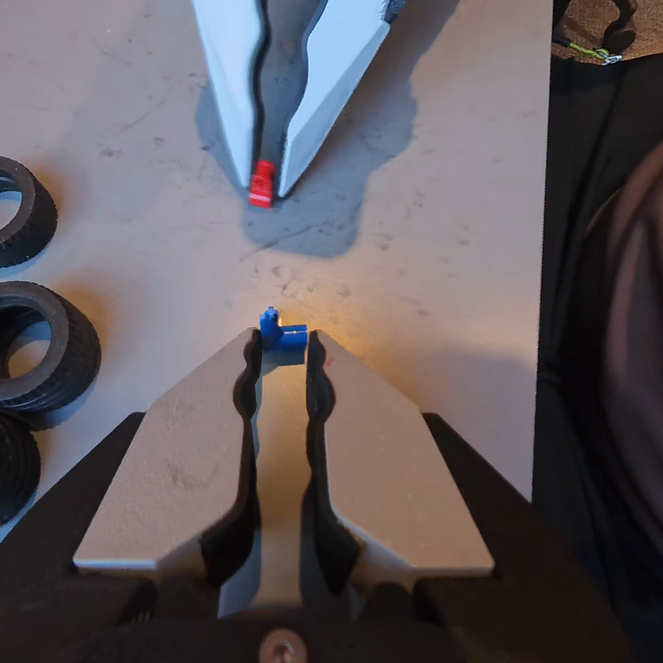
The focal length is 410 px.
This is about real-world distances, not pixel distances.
Tell me the distance between the spot at pixel (308,183) and the spot at pixel (527,288). Answer in a sentence.
=> The spot at pixel (308,183) and the spot at pixel (527,288) sit about 9.8 centimetres from each other.
please estimate depth for the spot at pixel (308,183)
Answer in a sentence.
=> The spot at pixel (308,183) is at a depth of 17.9 centimetres.
Depth check: which is nearer the camera, the spot at pixel (12,600) or the spot at pixel (632,389)? Answer in a sentence.
=> Looking at the spot at pixel (12,600) and the spot at pixel (632,389), the camera sits closer to the spot at pixel (12,600).
is the spot at pixel (277,3) closer than 10 centimetres to the camera
(Y/N)
=> N
Depth-wise, the spot at pixel (14,405) or the spot at pixel (527,288): which comes first? Answer in a sentence.
=> Comparing how far the spot at pixel (14,405) and the spot at pixel (527,288) are from the camera, the nearer is the spot at pixel (14,405).
